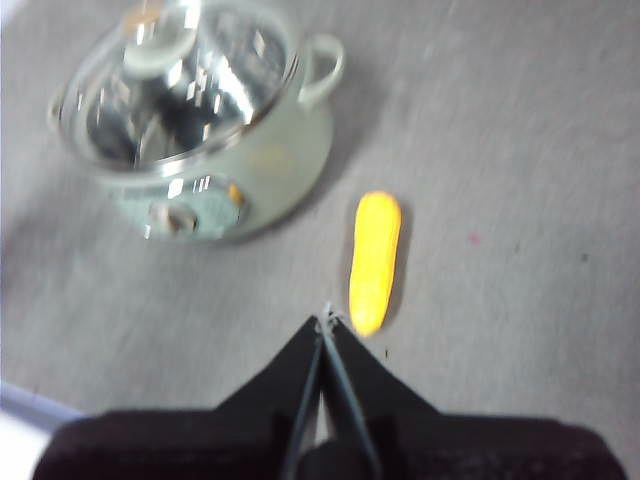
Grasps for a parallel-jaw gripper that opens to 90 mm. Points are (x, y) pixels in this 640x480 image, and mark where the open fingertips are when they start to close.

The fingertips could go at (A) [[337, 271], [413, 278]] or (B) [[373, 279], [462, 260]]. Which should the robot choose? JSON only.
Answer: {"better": "A", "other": "finger_hits_object"}

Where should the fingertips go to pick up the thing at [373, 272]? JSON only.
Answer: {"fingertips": [[345, 261], [407, 265]]}

